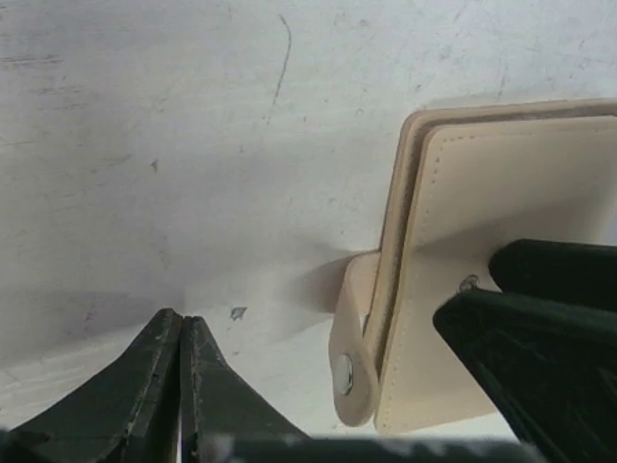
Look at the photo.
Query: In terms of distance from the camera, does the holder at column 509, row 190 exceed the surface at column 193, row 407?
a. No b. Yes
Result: b. Yes
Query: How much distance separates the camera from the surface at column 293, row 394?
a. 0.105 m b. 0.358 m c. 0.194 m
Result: c. 0.194 m
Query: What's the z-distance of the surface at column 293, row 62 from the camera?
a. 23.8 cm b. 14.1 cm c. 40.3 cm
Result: b. 14.1 cm
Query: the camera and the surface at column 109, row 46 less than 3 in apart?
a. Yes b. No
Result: b. No
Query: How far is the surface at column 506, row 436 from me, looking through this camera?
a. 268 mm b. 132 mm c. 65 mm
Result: a. 268 mm
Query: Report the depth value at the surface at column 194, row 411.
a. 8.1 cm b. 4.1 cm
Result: a. 8.1 cm
